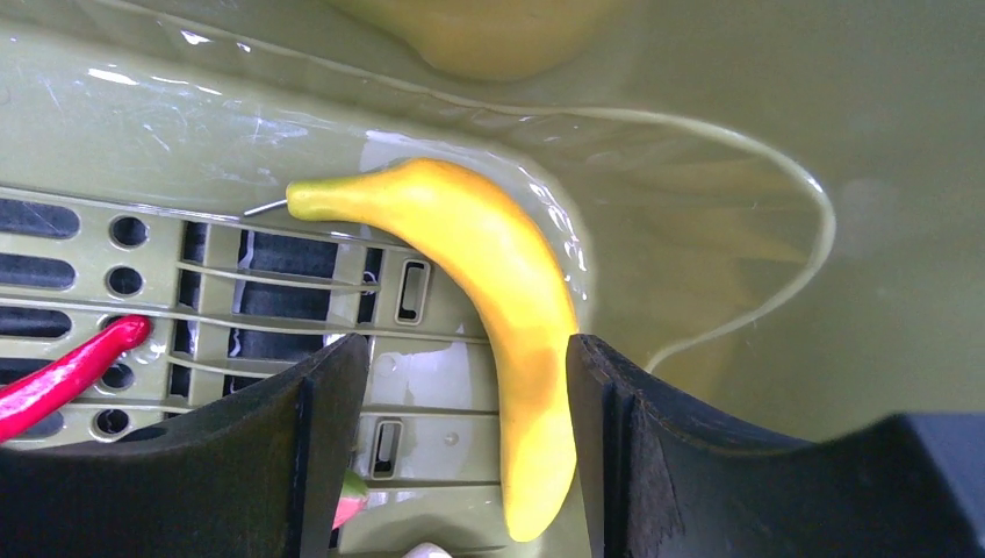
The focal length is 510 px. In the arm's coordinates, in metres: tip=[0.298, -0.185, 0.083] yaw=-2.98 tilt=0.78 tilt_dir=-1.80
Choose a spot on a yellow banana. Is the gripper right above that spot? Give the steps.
Yellow banana: pixel (432, 202)
Spot straight below the gripper: (423, 308)
Gap right in the picture ~ -0.003 m
Gap up in the picture ~ 0.041 m
Picture right, in the arm's axes = (cos(yaw), sin(yaw)) = (cos(-2.98), sin(-2.98)) = (-0.987, -0.161)
Picture up, in the arm's axes = (-sin(yaw), cos(yaw)) = (0.161, -0.987)
Move = gap right * picture right + gap up * picture up = -0.003 * (-0.987, -0.161) + 0.041 * (0.161, -0.987) = (0.010, -0.040) m
New position = tip + move = (0.298, -0.185) + (0.010, -0.040) = (0.308, -0.225) m
Distance to move = sqrt(0.010**2 + (-0.040)**2) = 0.041 m
Lined up (within 0.02 m)? 0.041 >= 0.02, so no
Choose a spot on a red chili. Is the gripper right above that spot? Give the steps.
Red chili: pixel (31, 398)
Spot straight below the gripper: (423, 308)
Gap right in the picture ~ -0.118 m
Gap up in the picture ~ -0.013 m
Picture right, in the arm's axes = (cos(yaw), sin(yaw)) = (cos(-2.98), sin(-2.98)) = (-0.987, -0.161)
Picture up, in the arm's axes = (-sin(yaw), cos(yaw)) = (0.161, -0.987)
Move = gap right * picture right + gap up * picture up = -0.118 * (-0.987, -0.161) + (-0.013) * (0.161, -0.987) = (0.114, 0.032) m
New position = tip + move = (0.298, -0.185) + (0.114, 0.032) = (0.412, -0.153) m
Distance to move = sqrt(0.114**2 + 0.032**2) = 0.118 m
Lined up (within 0.02 m)? 0.118 >= 0.02, so no
